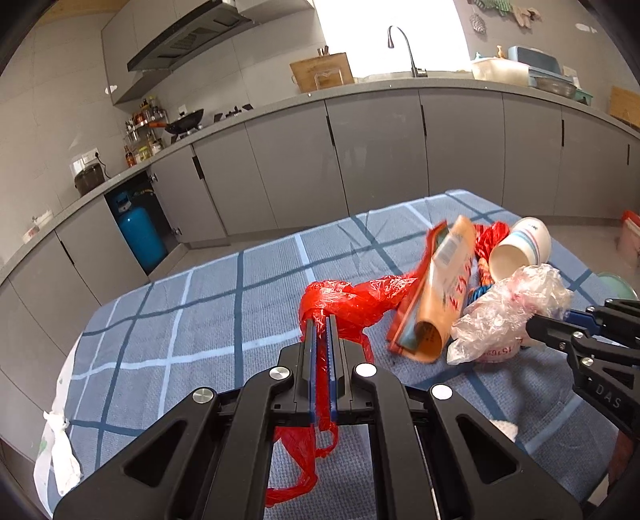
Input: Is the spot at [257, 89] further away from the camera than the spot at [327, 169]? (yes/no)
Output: yes
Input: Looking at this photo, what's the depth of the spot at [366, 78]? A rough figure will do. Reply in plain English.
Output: I'd estimate 1225mm.
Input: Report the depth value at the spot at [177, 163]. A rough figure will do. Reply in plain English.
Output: It's 1277mm away.
